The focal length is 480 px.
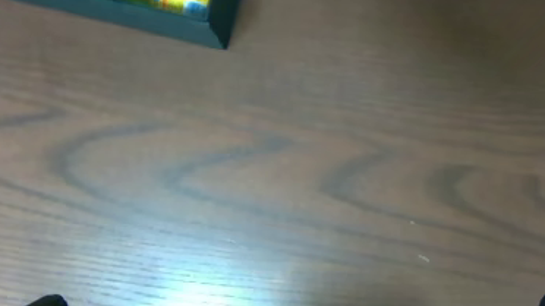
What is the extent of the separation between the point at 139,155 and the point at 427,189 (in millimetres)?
249

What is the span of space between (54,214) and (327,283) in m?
0.242

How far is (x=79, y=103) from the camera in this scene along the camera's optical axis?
1.376ft

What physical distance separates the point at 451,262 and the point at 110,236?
0.294 metres

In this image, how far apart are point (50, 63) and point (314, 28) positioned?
23.1 cm

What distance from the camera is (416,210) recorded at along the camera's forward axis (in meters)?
0.403

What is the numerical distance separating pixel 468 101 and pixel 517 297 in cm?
17.5

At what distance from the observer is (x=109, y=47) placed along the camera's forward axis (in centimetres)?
42.0

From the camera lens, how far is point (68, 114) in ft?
1.377

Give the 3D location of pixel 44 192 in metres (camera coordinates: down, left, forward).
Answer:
(0.034, 0.196, 0.418)

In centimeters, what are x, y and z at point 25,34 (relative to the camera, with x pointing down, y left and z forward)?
(-10.3, 21.4, 42.4)

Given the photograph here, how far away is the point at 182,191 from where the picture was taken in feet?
1.354

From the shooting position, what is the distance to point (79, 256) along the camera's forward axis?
0.415 m

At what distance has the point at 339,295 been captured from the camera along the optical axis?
0.403m

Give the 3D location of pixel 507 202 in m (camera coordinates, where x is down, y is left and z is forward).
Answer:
(0.043, -0.203, 0.399)

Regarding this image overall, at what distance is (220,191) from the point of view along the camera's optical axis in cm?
41.1

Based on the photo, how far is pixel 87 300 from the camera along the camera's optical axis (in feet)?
1.356

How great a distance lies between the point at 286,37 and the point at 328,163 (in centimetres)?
11.5
